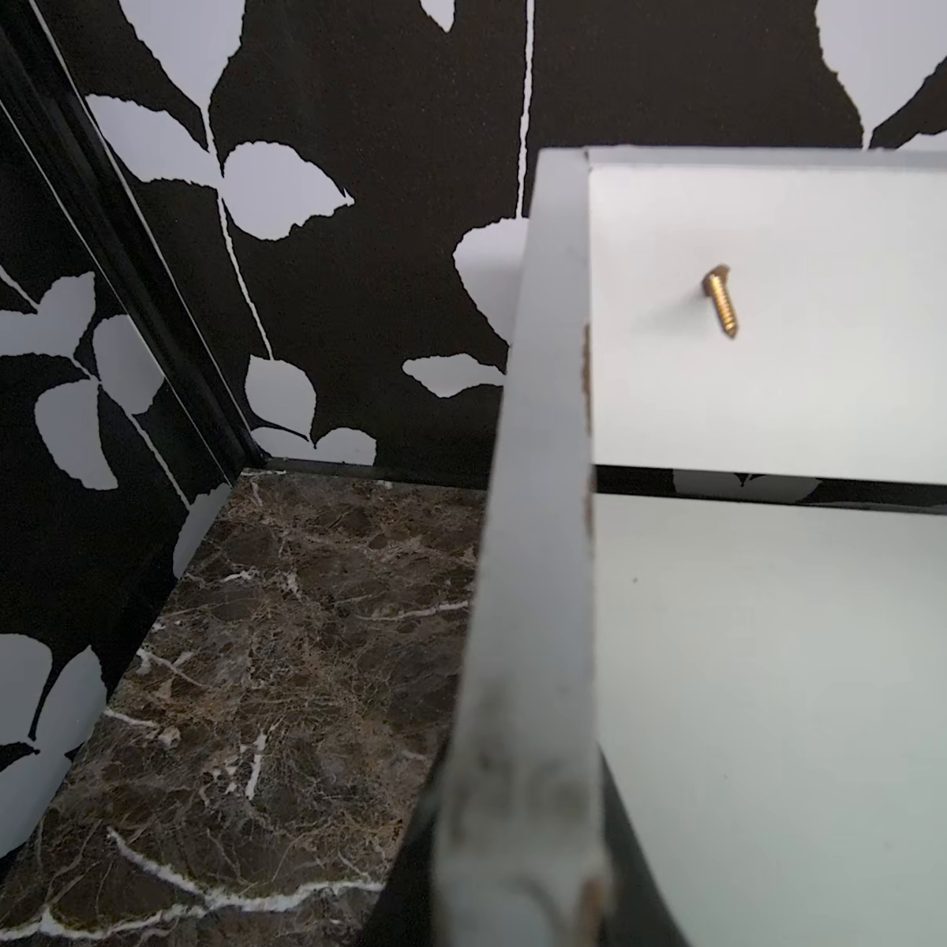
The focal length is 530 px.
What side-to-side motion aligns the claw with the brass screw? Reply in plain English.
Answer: Looks like 4.5 centimetres right.
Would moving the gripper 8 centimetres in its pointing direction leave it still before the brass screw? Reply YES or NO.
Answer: NO
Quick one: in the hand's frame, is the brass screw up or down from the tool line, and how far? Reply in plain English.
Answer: Roughly 6.7 centimetres up.
